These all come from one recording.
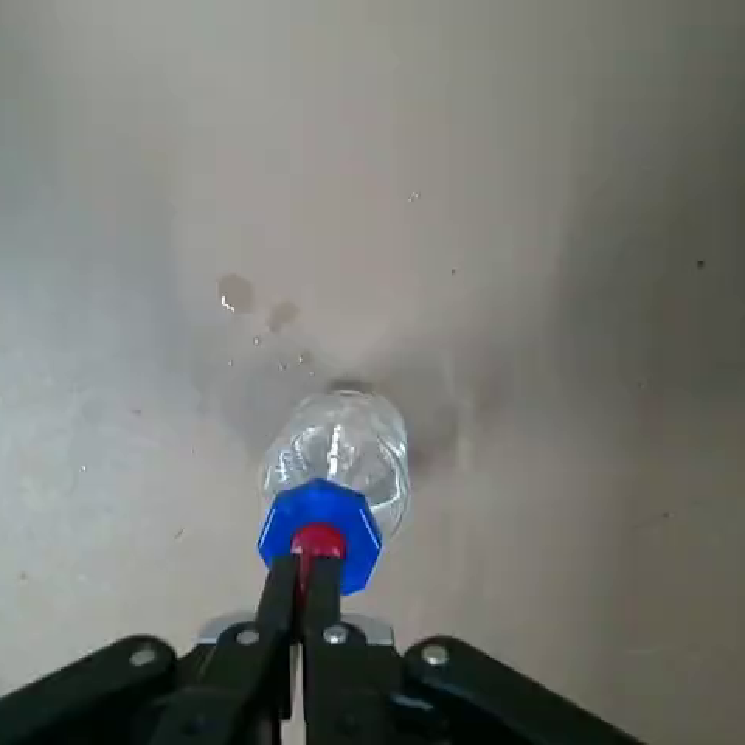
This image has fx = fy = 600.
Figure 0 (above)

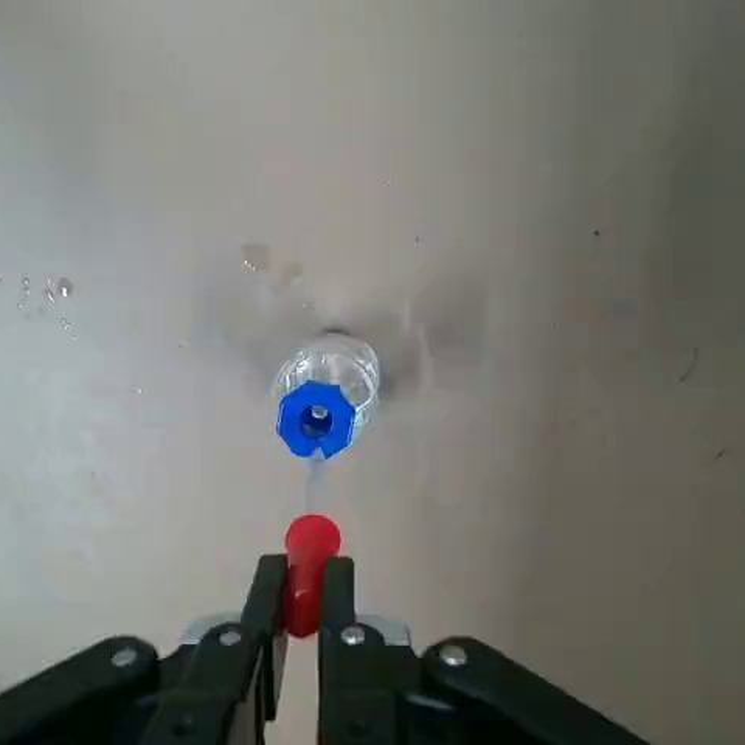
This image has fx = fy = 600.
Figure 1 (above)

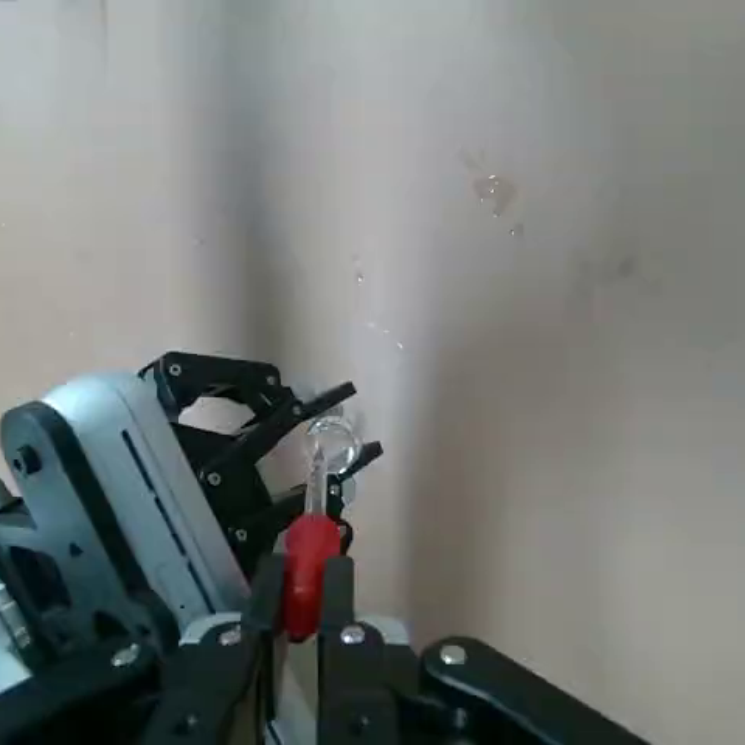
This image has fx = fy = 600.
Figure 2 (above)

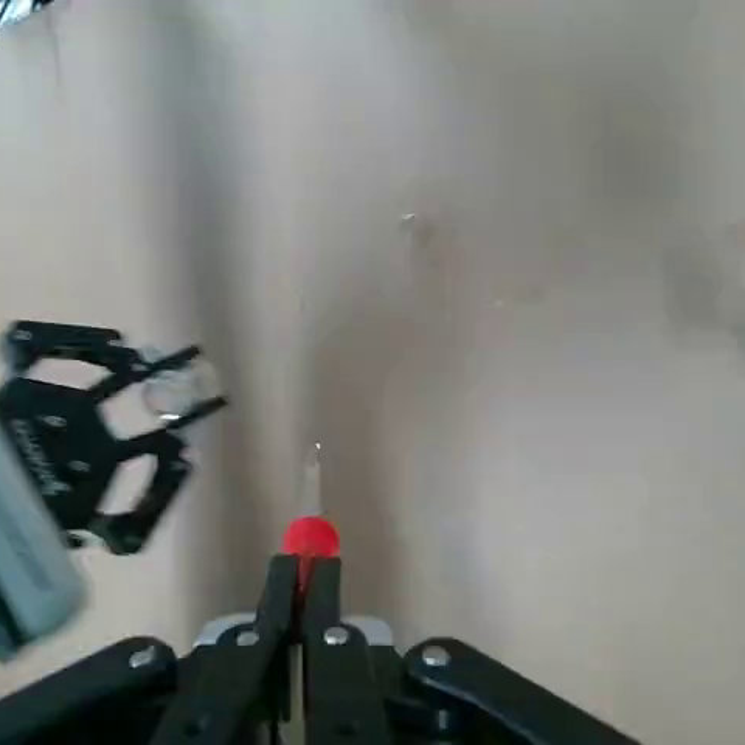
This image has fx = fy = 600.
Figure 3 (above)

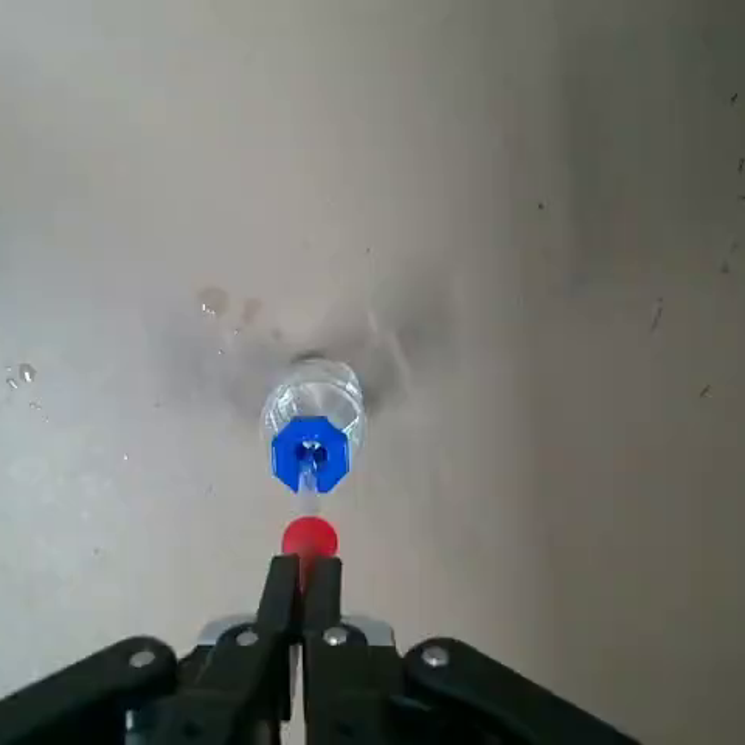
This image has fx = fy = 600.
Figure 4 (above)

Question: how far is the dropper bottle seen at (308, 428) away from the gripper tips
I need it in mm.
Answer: It measures 117mm.

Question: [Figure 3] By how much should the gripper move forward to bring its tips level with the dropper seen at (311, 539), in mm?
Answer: 7mm or so.

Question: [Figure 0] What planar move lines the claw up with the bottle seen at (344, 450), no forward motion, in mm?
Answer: Roughly 9mm right and 20mm up.

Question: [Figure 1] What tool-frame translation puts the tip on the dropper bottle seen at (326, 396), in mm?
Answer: You'd move 1mm right, 31mm up and 121mm forward.

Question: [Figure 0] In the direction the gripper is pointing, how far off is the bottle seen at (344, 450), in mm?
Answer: Approx. 66mm.

